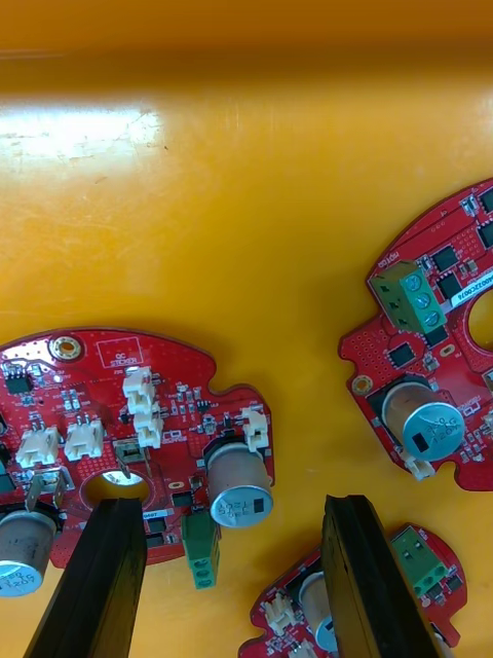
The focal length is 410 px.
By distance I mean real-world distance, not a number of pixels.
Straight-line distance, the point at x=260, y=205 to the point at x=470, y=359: 0.073 m.
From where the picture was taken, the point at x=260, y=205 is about 0.100 m away.
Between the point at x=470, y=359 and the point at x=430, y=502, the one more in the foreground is the point at x=470, y=359.
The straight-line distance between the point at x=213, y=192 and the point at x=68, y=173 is 0.034 m.
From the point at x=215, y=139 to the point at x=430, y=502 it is 0.136 m.
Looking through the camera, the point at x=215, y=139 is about 0.095 m away.
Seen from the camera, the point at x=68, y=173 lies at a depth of 0.093 m.
